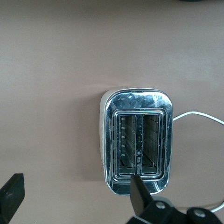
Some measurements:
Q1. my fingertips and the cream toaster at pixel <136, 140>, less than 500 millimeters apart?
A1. yes

